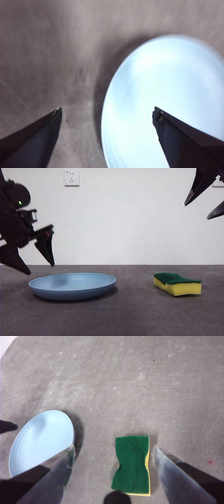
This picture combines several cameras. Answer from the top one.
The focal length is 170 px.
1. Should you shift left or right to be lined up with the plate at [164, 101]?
Right.
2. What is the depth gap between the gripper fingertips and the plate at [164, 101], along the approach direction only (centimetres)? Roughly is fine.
8 centimetres.
